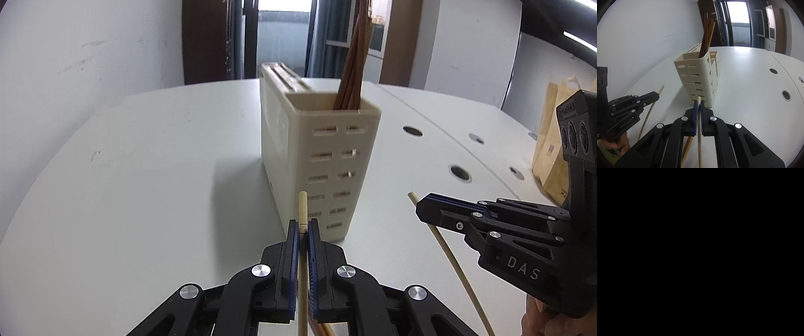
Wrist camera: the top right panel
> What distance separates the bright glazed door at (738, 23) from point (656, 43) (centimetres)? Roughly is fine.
288 cm.
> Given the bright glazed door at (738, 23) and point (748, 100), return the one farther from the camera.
The bright glazed door at (738, 23).
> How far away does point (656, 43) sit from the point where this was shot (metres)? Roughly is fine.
0.74 m.
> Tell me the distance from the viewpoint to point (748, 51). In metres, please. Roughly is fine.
0.54 m.
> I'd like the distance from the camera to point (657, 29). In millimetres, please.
680 mm.
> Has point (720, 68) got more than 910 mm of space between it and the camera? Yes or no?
No.
